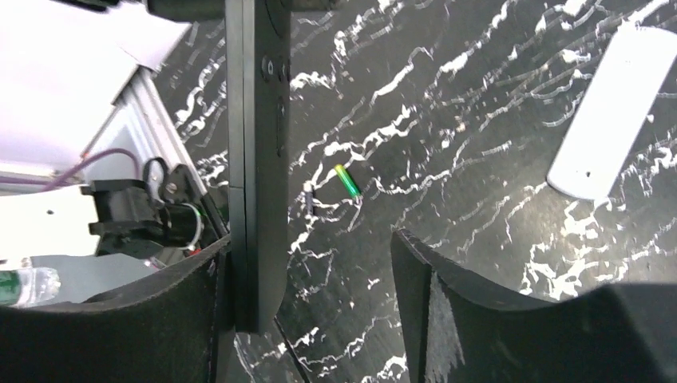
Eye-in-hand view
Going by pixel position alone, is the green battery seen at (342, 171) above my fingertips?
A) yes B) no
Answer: A)
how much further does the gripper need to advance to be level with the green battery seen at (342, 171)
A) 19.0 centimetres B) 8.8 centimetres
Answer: A)
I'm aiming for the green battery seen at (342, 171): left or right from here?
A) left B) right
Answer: B)
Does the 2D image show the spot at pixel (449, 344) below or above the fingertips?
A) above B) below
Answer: B)
